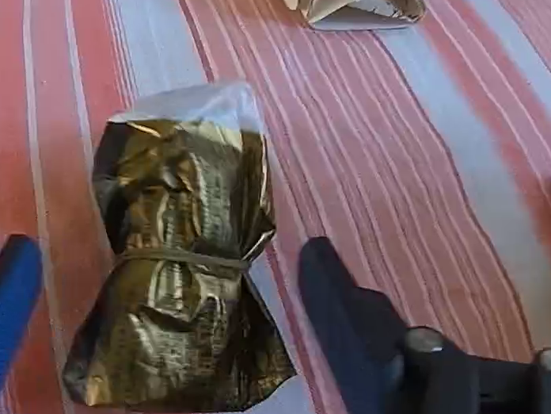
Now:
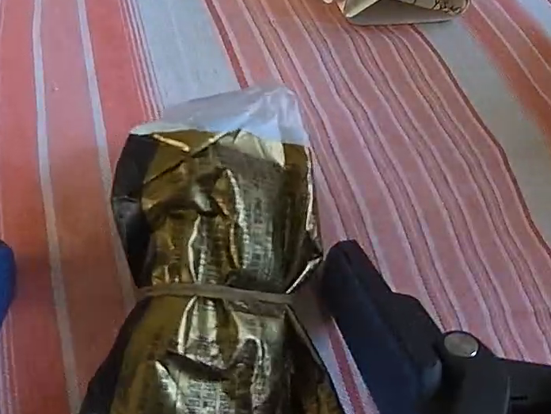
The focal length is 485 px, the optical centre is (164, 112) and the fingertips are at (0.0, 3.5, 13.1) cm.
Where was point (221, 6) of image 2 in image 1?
[194, 9]
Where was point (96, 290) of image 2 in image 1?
[79, 255]
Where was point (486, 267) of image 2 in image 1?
[427, 251]
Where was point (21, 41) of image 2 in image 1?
[12, 38]
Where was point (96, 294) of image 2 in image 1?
[79, 258]
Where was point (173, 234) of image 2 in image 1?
[145, 207]
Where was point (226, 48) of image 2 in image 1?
[196, 47]
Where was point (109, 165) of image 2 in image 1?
[91, 149]
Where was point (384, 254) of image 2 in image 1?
[333, 234]
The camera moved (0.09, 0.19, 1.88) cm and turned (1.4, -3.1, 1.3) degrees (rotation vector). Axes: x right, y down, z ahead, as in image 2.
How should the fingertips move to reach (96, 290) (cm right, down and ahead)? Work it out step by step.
Match in image 1: (79, 255)
Lens distortion: too large to triangulate
Depth by eye: about 11.4 cm
Right of the camera: about -1.7 cm
Down from the camera: about 4.4 cm
From the fingertips = (right, down, depth) - fingertips = (-1.7, 4.4, 11.4) - (0.0, 3.5, 13.1) = (-1.7, 0.9, -1.7) cm
Between the fingers? yes
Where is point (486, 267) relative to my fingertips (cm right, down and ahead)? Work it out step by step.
Match in image 1: (427, 251)
Lens distortion: too large to triangulate
Depth by eye: about 11.4 cm
Right of the camera: about 9.4 cm
Down from the camera: about 4.5 cm
From the fingertips = (right, down, depth) - fingertips = (9.4, 4.5, 11.4) - (0.0, 3.5, 13.1) = (9.4, 1.0, -1.7) cm
Between the fingers? no
